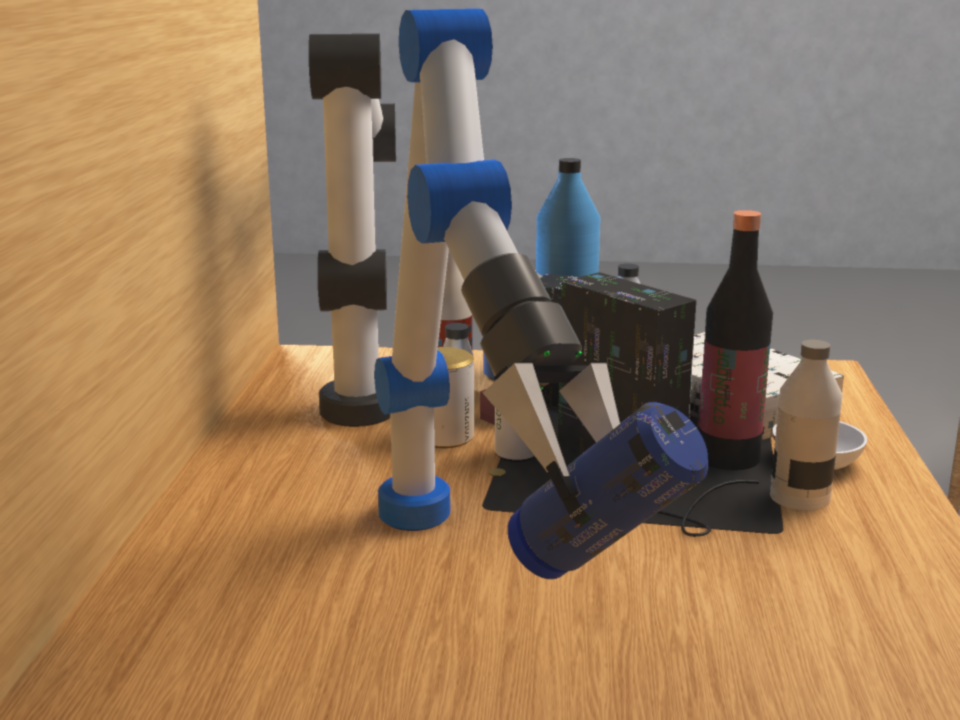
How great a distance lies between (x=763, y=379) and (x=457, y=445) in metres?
0.377

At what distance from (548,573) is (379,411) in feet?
2.343

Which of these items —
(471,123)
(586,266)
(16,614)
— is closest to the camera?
(471,123)

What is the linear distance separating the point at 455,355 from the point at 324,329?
8.901 ft

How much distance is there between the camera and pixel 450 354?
142.7 centimetres

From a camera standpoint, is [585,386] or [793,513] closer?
[585,386]

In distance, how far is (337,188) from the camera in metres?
1.421

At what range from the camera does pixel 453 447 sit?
1.430 m

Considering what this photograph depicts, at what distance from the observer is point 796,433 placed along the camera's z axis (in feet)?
4.081

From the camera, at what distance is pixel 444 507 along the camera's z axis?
48.58 inches

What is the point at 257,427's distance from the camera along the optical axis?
1.491 metres

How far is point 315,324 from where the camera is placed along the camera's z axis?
4138 millimetres

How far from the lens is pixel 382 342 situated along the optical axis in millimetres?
3950

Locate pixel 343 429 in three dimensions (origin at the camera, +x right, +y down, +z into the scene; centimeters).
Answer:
(-17.6, 8.9, 148.4)

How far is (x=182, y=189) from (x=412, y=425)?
1.361 ft

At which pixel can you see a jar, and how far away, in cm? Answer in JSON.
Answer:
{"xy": [609, 491], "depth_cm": 74.7}

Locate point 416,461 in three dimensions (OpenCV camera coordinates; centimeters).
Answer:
(-6.7, 10.7, 121.4)

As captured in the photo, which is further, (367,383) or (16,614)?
(367,383)
